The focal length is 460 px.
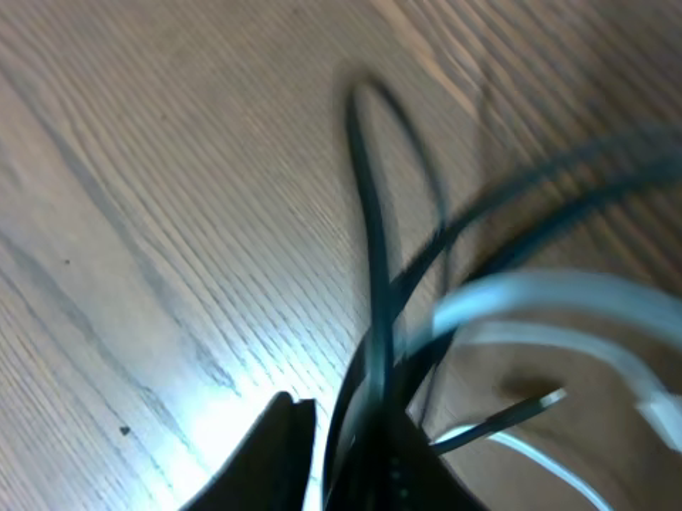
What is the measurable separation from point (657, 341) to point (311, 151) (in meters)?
0.201

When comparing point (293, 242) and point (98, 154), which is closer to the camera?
point (293, 242)

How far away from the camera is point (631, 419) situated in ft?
0.745

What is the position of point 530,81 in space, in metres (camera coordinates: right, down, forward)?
(0.099, -0.091, 0.241)

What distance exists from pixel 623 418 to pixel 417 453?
0.215 meters

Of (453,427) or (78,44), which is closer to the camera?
(453,427)

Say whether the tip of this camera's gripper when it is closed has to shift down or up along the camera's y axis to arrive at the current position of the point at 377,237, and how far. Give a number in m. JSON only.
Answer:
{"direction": "up", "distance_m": 0.043}

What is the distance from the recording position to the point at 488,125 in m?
0.244

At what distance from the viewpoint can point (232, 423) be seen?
25.7 centimetres

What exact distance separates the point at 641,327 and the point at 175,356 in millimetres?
248

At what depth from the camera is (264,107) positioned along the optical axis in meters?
0.263

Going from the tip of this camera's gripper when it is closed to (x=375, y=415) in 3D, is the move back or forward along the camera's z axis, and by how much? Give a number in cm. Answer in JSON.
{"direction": "back", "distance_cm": 1.9}

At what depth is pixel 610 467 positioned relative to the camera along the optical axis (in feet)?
0.746

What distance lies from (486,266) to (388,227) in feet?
0.179

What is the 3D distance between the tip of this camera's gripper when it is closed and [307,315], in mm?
159

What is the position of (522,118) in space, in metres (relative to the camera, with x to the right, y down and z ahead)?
(0.094, -0.072, 0.241)

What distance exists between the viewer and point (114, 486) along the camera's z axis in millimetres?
267

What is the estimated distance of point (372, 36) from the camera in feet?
0.836

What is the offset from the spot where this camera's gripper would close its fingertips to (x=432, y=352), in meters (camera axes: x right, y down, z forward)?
(0.050, 0.017, 0.146)

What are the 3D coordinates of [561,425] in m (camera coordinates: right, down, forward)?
(0.111, 0.085, 0.231)

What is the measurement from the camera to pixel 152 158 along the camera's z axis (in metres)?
0.272

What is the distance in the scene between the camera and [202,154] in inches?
10.52

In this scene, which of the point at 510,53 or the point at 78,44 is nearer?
the point at 510,53

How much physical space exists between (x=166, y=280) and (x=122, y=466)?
11.2 centimetres

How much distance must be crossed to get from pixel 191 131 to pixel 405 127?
0.407 feet
